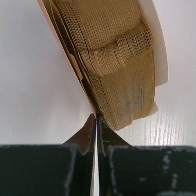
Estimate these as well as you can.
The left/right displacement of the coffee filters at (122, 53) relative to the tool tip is 1.7 cm to the right.
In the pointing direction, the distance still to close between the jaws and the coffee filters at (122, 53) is 1.0 cm.
